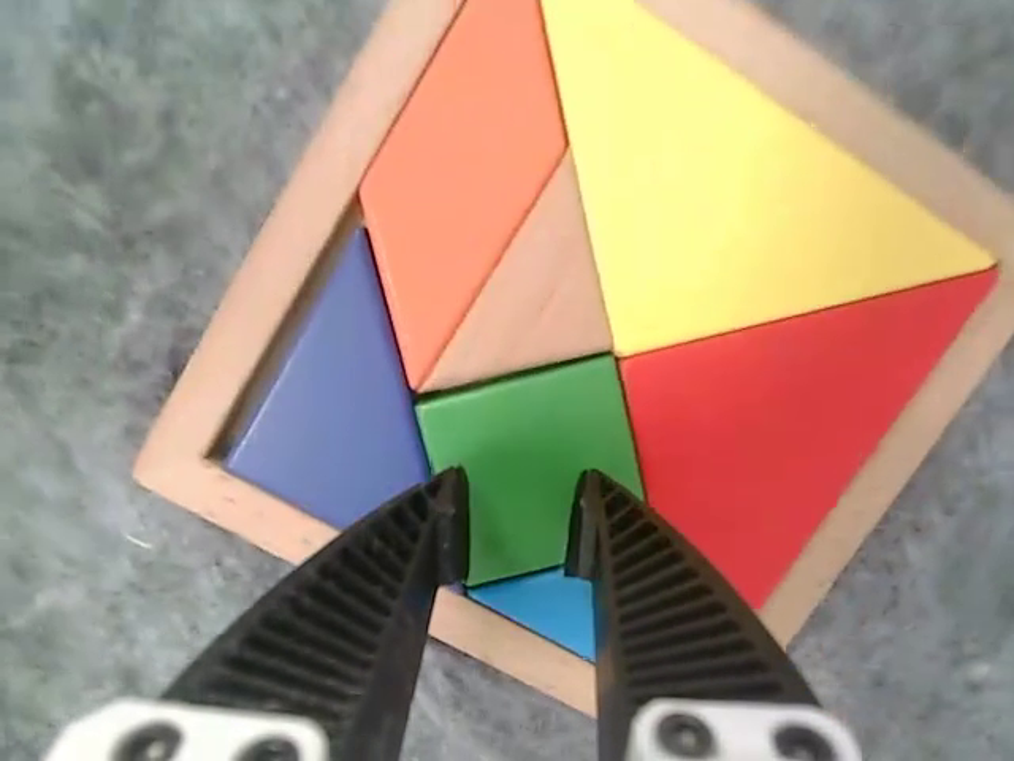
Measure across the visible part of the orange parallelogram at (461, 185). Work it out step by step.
True span ≈ 2.6 cm
Endpoints: (385, 142), (524, 222)
Apparent span = √((524 - 385)² + (222 - 142)²) = 160 px
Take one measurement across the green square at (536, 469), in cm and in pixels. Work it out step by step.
True span ≈ 3.6 cm
Endpoints: (512, 376), (561, 565)
Apparent span = √((561 - 512)² + (565 - 376)²) = 195 px
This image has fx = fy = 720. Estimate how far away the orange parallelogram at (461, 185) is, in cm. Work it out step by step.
Depth = focal length × true span / apparent span = 720 × 2.6 / 160 = 11.7 cm
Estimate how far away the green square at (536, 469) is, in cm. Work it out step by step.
Depth = focal length × true span / apparent span = 720 × 3.6 / 195 = 13.3 cm
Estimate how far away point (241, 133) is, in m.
0.124
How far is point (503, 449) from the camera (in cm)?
12.8
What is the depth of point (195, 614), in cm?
14.0
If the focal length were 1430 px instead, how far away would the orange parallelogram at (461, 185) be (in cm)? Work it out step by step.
Depth = focal length × true span / apparent span = 1430 × 2.6 / 160 = 23.2 cm
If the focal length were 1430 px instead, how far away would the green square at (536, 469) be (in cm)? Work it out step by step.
Depth = focal length × true span / apparent span = 1430 × 3.6 / 195 = 26.4 cm
